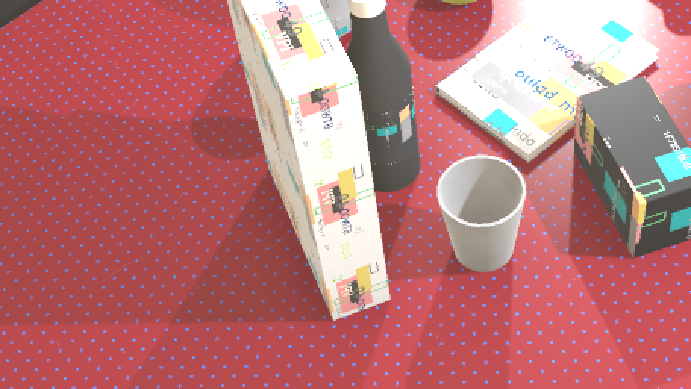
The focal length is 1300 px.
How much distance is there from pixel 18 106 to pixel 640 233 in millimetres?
628

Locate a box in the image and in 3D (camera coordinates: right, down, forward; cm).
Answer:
[641,167], at (24.7, -2.3, 108.7)

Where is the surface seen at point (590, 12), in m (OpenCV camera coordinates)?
(0.244, -0.181, 1.290)

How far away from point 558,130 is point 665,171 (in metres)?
0.148

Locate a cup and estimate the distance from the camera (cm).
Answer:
(482,202), 114.3 cm

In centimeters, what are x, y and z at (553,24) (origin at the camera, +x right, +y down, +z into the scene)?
(20.7, -16.8, 128.6)

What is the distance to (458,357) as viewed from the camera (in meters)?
1.090

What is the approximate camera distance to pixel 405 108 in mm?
1120

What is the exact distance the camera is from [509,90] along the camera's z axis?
1.242 metres

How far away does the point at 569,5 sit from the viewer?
1.300 meters

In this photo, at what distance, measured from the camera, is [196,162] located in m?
1.245

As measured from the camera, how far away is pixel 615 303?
1.105 metres

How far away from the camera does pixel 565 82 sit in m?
1.240

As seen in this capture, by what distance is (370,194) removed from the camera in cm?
100.5
